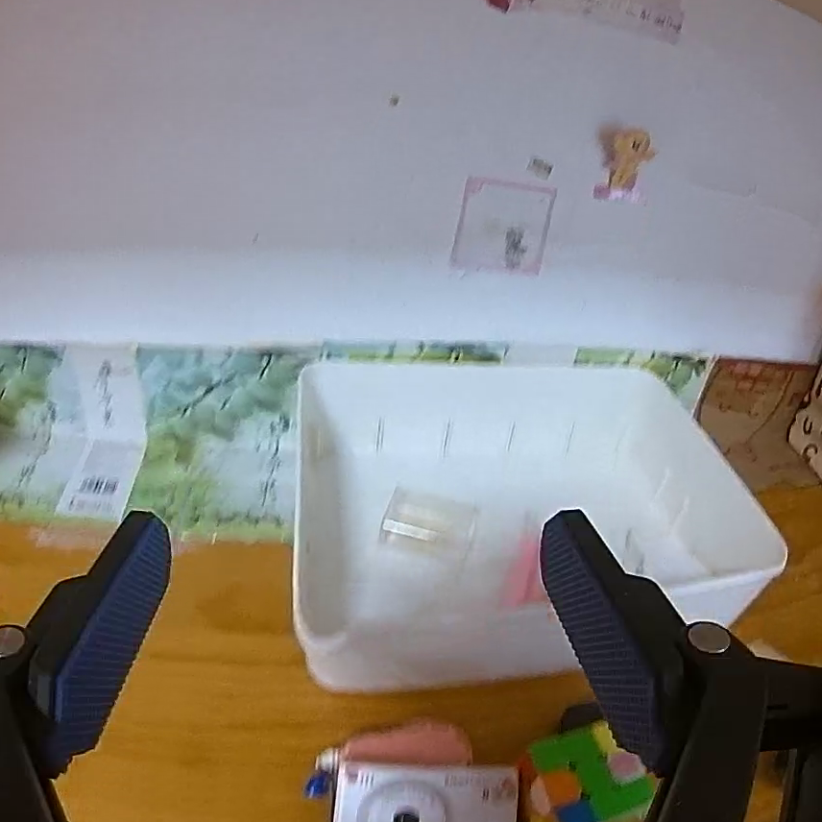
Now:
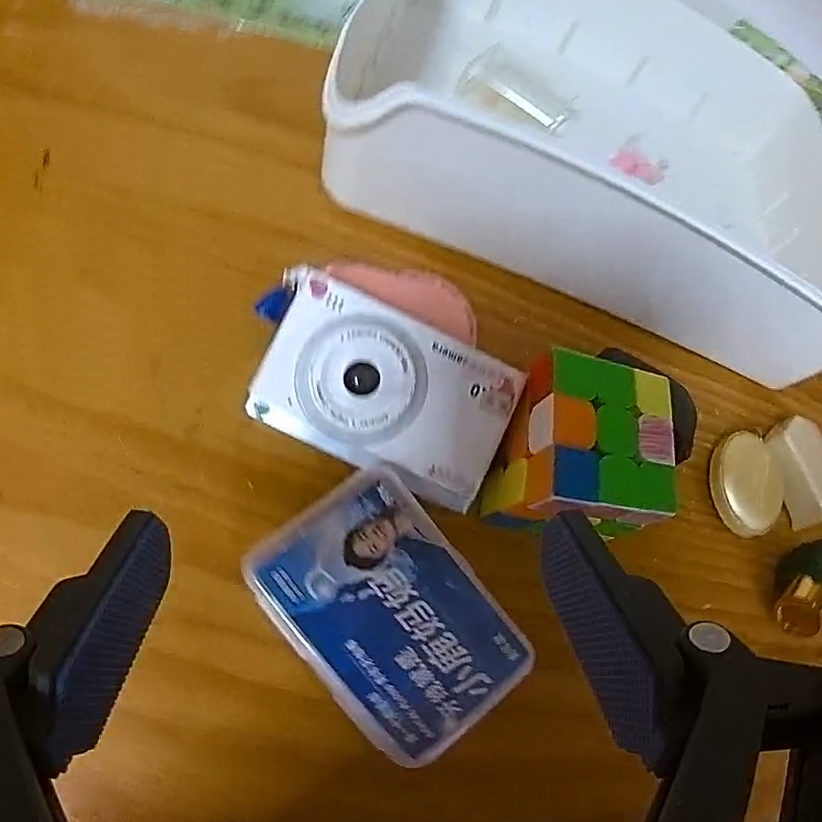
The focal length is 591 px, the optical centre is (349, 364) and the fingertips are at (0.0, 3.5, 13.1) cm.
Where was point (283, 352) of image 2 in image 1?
out of view
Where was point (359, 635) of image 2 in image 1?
out of view
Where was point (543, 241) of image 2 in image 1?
[492, 661]
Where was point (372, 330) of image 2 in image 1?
[400, 788]
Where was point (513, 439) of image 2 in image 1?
[525, 806]
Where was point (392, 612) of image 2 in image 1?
out of view
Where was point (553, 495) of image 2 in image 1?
out of view
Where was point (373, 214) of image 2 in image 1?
[359, 689]
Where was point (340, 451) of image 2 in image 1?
out of view
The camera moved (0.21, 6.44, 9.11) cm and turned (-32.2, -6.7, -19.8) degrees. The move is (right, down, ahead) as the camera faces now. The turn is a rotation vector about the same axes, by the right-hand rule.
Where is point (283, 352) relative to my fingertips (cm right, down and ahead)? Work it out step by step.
In image 1: out of view, so can't triangulate
Estimated depth ≈ 20.1 cm
Right of the camera = (x - centre x) · depth / focal length = (283 - 349) · 20.1 / 591 = -2.2 cm
Down from the camera = (y - centre y) · depth / focal length = (352 - 364) · 20.1 / 591 = -0.4 cm
Offset = (right, down, depth) - fingertips = (-2.2, -0.4, 20.1) - (0.0, 3.5, 13.1) = (-2.2, -3.9, 7.0) cm
Would closing now pinch that exact spot? no
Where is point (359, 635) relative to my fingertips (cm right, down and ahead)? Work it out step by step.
In image 1: out of view, so can't triangulate
Estimated depth ≈ 16.1 cm
Right of the camera ≈ 0.3 cm
Down from the camera ≈ 8.0 cm
Offset = (right, down, depth) - fingertips = (0.3, 8.0, 16.1) - (0.0, 3.5, 13.1) = (0.3, 4.5, 3.0) cm
Would closing now pinch that exact spot? no
